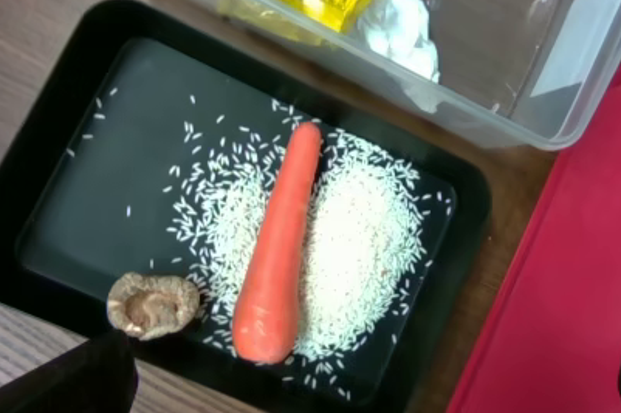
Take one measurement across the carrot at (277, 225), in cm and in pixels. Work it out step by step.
Actual size: about 13.1 cm
Endpoints: (260, 362), (287, 149)
Size in pixels = sqrt((287 - 260)^2 + (362 - 149)^2) = 215 px
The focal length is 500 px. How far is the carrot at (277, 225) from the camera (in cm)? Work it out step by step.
Distance from the camera = focal length * actual size / size in pixels = 500 * 13.1 / 215 = 30.5 cm
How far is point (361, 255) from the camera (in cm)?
34.1
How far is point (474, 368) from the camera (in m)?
0.349
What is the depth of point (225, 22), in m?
0.338
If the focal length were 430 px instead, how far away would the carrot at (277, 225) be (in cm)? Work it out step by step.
Distance from the camera = focal length * actual size / size in pixels = 430 * 13.1 / 215 = 26.2 cm
